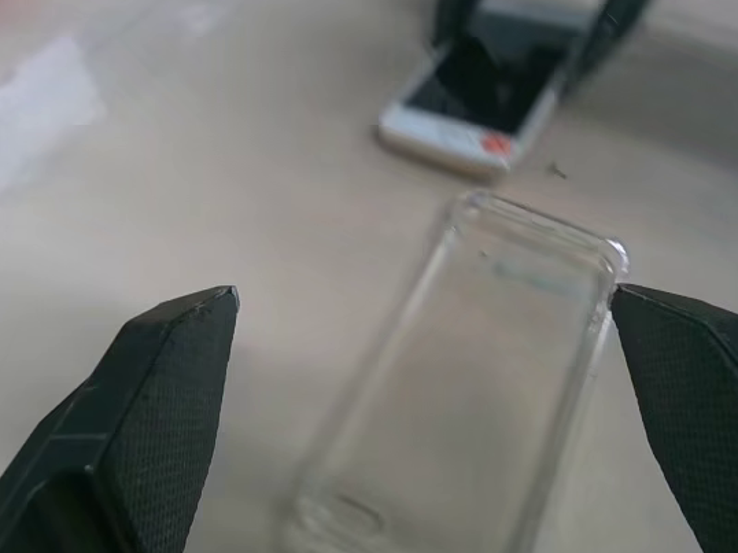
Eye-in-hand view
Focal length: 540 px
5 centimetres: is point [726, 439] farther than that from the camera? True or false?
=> true
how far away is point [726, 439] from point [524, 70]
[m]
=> 0.198 metres
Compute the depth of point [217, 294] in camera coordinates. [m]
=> 0.094 metres
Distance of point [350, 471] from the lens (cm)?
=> 13.9 centimetres
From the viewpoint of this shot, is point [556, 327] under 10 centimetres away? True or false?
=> false
